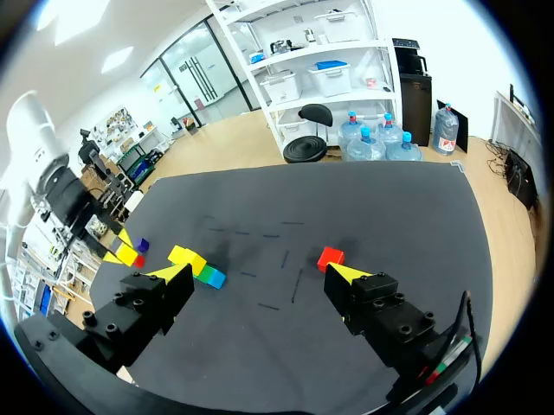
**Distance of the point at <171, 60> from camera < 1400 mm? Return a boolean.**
False

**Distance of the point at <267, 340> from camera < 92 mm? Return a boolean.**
False

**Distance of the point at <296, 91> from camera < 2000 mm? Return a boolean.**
True

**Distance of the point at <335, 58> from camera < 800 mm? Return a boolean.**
False

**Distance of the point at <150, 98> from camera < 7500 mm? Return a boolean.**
True

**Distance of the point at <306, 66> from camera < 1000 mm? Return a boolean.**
False

